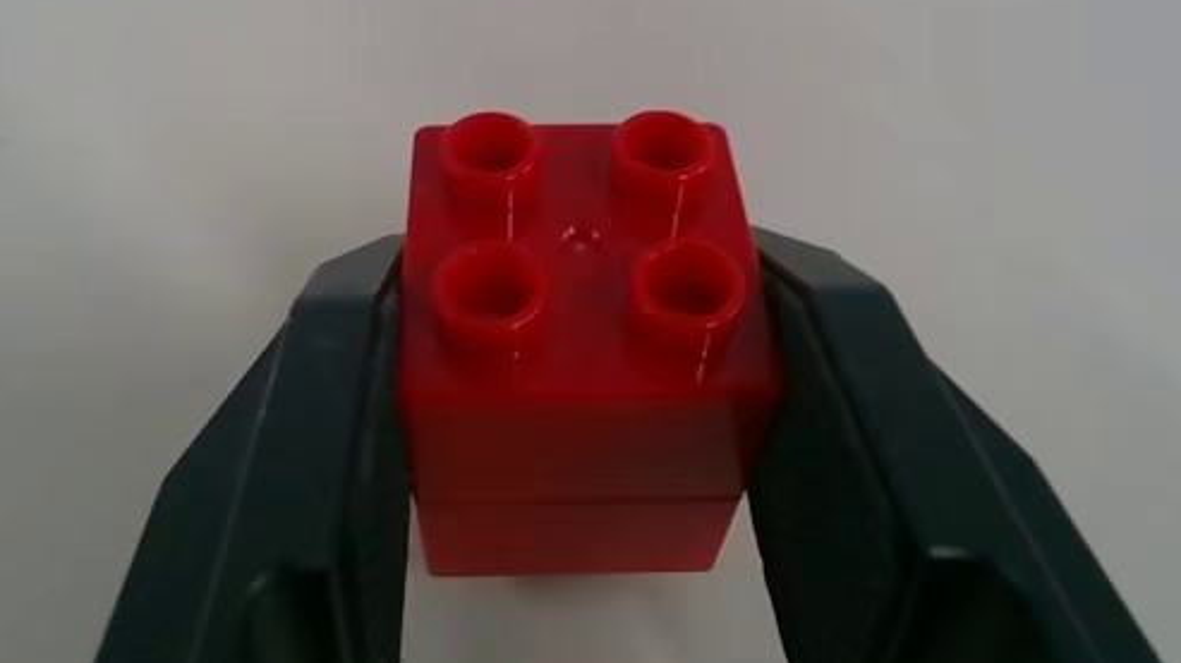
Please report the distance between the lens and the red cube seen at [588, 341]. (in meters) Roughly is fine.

The camera sees the red cube seen at [588, 341] at a depth of 0.08 meters.

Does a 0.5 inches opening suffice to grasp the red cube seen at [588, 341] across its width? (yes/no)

No

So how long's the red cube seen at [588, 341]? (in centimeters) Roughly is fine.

The longest visible dimension of the red cube seen at [588, 341] is 4 centimeters.

